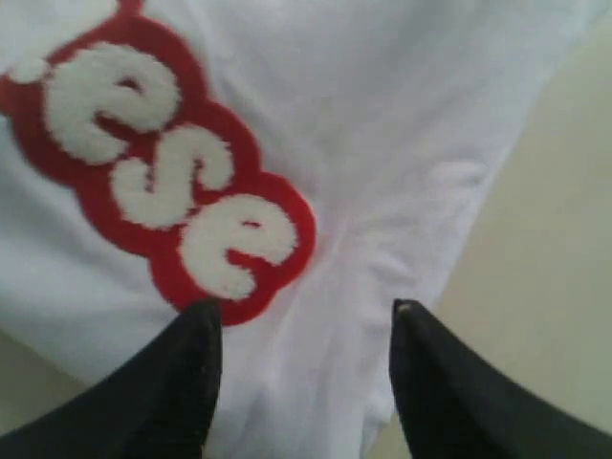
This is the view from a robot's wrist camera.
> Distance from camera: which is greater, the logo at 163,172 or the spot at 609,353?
The spot at 609,353
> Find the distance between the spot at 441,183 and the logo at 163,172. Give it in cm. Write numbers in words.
Twelve centimetres
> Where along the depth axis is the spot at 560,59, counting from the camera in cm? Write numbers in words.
Twenty-four centimetres
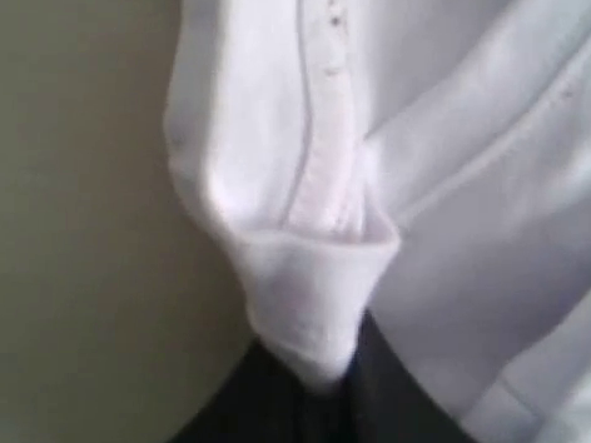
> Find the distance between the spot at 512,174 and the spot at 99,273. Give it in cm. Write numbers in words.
Nine centimetres
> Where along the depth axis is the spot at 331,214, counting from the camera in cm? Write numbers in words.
Twelve centimetres
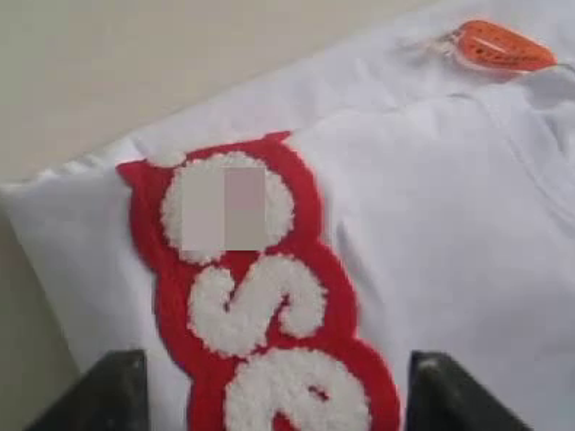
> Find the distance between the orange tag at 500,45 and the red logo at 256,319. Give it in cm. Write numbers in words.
Twenty centimetres
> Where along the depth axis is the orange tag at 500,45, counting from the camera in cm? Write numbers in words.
Thirty-six centimetres
